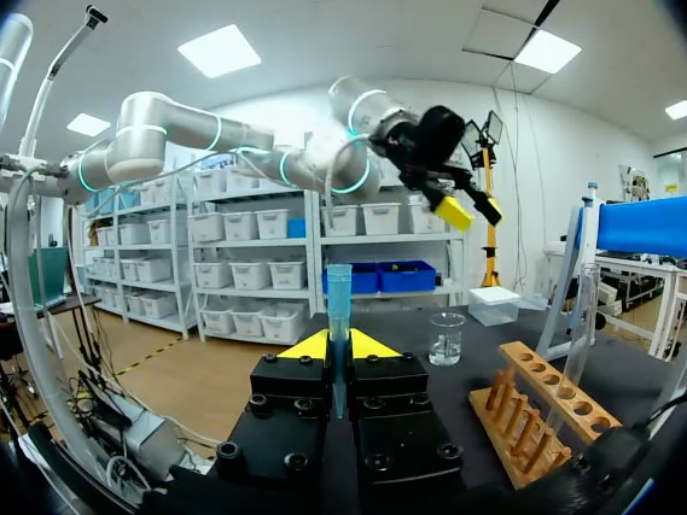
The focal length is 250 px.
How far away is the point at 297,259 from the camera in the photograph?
7.949ft

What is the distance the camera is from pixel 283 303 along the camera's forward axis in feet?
7.478

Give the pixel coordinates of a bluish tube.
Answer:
[338,294]

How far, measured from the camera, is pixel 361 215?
1.955 m

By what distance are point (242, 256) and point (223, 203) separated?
589 millimetres

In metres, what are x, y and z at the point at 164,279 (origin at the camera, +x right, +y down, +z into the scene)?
(-2.061, 0.289, 2.420)

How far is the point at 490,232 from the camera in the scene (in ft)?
5.587

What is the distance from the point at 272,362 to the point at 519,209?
2.863 meters

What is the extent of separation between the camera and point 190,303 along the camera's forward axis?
7.581 feet

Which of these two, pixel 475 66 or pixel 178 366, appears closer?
pixel 178 366

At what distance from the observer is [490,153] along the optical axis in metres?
1.613

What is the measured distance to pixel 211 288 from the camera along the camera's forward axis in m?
2.038

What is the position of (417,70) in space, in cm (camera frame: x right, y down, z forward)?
(75.4, -186.2, 197.5)

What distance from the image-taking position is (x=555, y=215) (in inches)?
83.74

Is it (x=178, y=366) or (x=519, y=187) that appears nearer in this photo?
(x=178, y=366)

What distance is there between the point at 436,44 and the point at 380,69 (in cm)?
65.8

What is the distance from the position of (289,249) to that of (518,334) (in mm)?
2212

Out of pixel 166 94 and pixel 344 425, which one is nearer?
pixel 344 425
